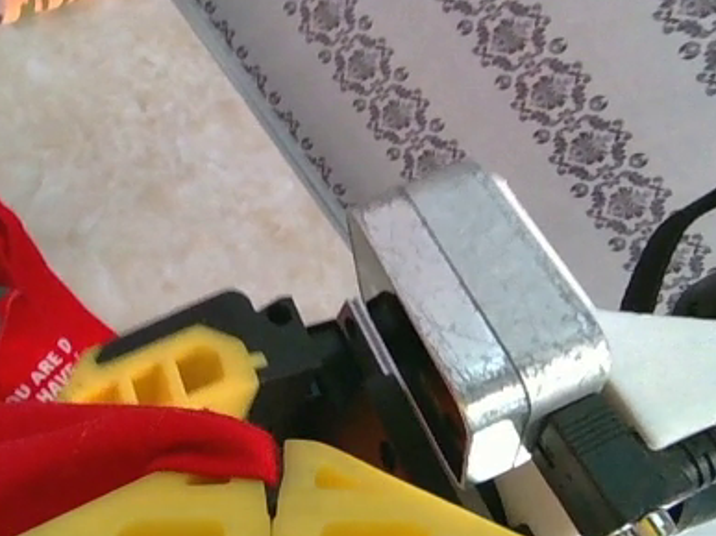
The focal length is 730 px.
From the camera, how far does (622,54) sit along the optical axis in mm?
608

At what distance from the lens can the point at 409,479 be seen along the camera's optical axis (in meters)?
0.15

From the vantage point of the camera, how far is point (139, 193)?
0.54 m

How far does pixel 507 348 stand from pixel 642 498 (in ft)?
0.09

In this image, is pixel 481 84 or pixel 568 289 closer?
pixel 568 289

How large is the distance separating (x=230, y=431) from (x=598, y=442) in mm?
56

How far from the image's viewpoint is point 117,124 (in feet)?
1.79

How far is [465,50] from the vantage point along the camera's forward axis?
0.66 m

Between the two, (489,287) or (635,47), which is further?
(635,47)

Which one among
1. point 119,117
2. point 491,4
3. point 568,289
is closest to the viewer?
point 568,289

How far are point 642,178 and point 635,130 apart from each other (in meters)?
0.04

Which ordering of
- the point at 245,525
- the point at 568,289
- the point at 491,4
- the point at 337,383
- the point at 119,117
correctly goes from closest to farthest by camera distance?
the point at 245,525
the point at 568,289
the point at 337,383
the point at 119,117
the point at 491,4

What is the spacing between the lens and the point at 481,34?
2.120 ft

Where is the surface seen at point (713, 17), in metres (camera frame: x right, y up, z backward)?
(0.267, 0.190, -0.571)

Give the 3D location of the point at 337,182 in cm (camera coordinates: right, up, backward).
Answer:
(-2.3, 9.3, -78.0)

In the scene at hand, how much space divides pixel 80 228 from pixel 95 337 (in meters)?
0.09

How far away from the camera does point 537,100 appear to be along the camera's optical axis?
2.146 feet

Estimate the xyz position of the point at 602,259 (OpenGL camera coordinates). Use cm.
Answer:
(22.1, 0.9, -69.9)

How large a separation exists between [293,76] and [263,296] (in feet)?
0.89

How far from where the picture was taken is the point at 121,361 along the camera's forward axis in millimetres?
161

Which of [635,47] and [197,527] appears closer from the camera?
[197,527]

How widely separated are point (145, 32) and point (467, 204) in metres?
0.56

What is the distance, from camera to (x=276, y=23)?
2.374 feet
